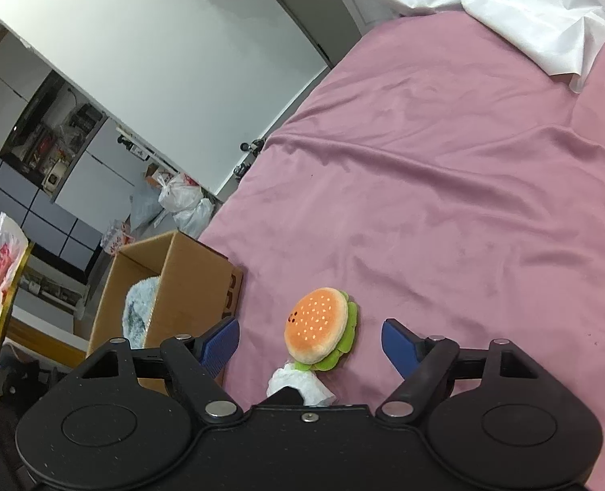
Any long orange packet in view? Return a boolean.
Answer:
false
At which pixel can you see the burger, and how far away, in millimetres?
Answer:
(320, 329), 183 millimetres
